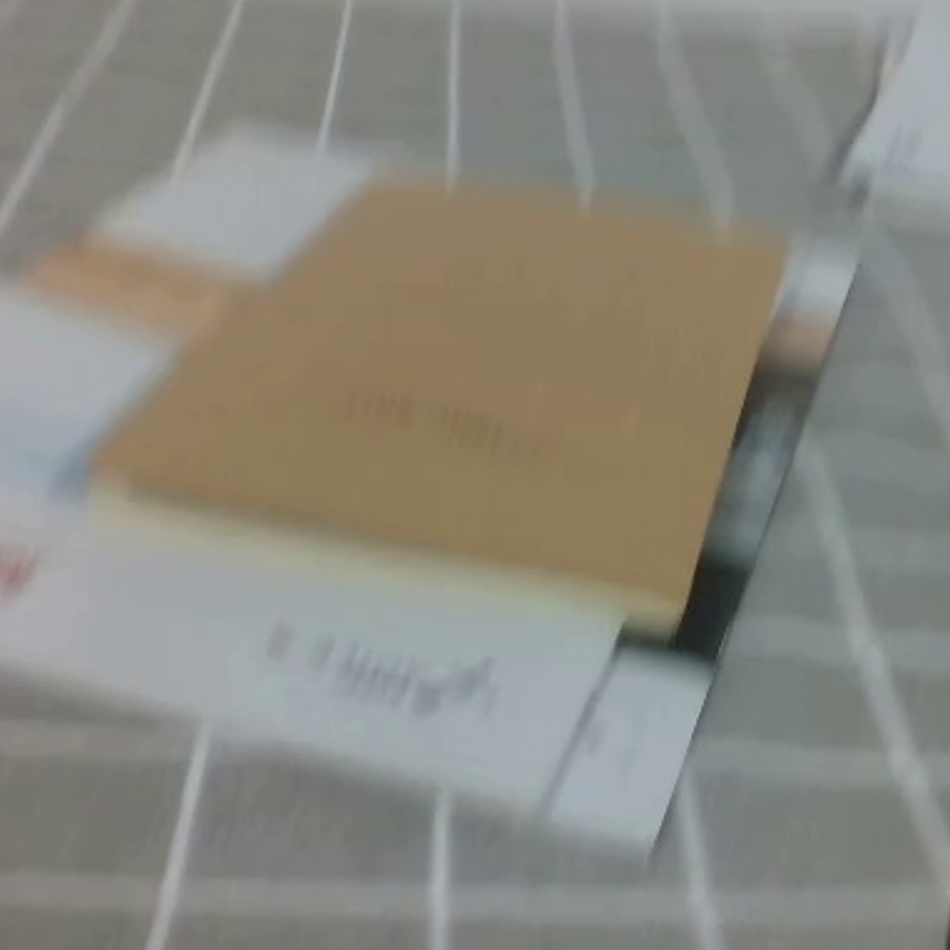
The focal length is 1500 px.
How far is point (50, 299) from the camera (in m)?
0.438
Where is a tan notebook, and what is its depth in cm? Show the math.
Position in the image: (453, 394)
Edges: (239, 308), (730, 435)
Size in the image = √((730 - 239)² + (435 - 308)²) = 507 px
Physical size ≈ 14.0 cm
Distance = focal length × physical size / size in the image = 1500 × 14.0 / 507 = 41.4 cm
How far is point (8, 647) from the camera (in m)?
0.319
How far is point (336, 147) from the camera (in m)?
0.551
